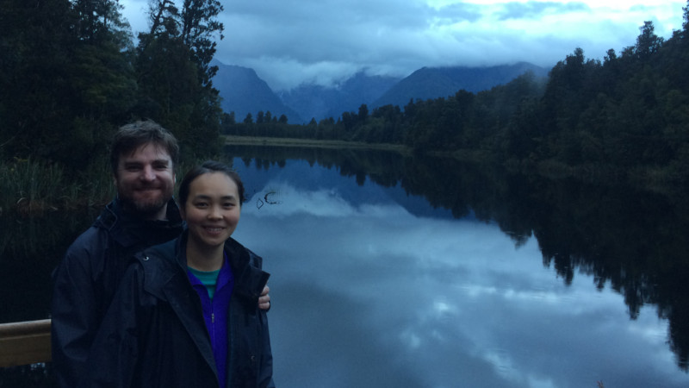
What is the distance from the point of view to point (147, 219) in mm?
2215

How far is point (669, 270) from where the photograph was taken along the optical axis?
43.6 ft

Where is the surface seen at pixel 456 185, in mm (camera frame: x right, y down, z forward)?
(6987, -509, 34312)

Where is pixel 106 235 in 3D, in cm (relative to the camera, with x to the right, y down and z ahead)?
(-87, 15, 202)

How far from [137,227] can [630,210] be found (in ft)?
80.7

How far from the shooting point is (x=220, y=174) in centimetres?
214

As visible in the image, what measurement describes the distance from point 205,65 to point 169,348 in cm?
3326

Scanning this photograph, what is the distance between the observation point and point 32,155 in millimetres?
16094

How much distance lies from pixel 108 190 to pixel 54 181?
1747mm

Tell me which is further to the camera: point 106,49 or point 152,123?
point 106,49

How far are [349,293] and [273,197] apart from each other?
15.4 metres

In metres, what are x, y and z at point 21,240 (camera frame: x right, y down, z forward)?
(-7.45, 1.06, 12.72)

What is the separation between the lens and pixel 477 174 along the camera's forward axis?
147 ft

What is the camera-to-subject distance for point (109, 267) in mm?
2002

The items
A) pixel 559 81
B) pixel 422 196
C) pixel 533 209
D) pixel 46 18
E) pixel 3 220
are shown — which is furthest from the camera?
pixel 559 81

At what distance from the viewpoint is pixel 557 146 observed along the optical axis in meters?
53.8

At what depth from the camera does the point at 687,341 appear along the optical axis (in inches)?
346

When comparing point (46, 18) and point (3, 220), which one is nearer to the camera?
point (3, 220)

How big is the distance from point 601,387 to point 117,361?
129 inches

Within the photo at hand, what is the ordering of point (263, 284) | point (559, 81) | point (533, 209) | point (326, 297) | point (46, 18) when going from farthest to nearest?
point (559, 81) → point (533, 209) → point (46, 18) → point (326, 297) → point (263, 284)

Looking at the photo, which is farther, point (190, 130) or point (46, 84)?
point (190, 130)

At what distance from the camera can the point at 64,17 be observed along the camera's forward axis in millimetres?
16938

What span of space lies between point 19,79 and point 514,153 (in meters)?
53.2
